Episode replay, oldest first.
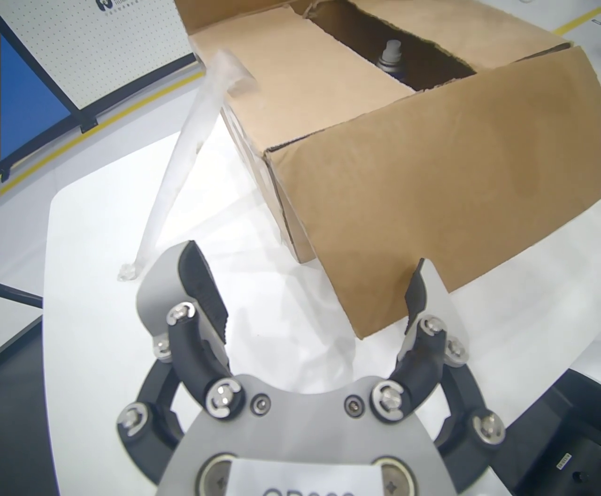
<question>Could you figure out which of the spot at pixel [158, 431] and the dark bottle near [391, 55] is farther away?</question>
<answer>The dark bottle near [391, 55].</answer>
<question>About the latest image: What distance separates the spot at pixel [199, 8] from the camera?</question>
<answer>21.4 centimeters.</answer>
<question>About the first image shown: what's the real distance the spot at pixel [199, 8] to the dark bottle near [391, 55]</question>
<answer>22.0 centimeters.</answer>
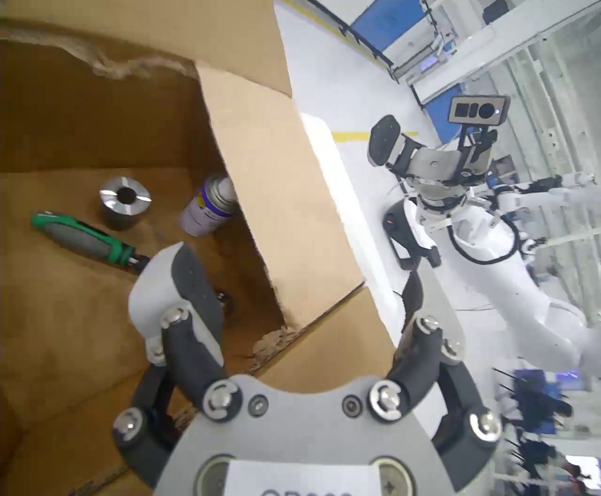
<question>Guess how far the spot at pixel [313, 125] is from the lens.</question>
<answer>59.5 centimeters.</answer>
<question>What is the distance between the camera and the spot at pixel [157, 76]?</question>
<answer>16.6 centimeters.</answer>
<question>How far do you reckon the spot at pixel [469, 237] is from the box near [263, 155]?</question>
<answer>35.8 centimeters.</answer>
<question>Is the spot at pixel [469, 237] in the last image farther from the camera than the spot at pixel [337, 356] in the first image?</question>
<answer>Yes.</answer>
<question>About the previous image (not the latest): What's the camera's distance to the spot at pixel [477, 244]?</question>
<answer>14.6 centimeters.</answer>
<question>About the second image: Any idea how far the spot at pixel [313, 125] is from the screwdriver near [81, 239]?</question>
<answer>56.4 centimeters.</answer>
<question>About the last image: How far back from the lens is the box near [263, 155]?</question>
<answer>19.6 centimeters.</answer>
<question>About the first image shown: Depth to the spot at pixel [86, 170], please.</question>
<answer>137.0 centimeters.</answer>
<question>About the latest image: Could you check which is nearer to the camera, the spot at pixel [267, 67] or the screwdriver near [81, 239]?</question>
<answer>The screwdriver near [81, 239].</answer>
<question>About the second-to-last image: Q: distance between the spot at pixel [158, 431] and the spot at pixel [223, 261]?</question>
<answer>23.1 centimeters.</answer>
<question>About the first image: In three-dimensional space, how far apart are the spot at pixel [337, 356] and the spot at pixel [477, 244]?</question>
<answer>15.7 centimeters.</answer>
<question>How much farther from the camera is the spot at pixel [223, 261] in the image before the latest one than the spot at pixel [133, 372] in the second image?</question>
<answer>7.2 centimeters.</answer>
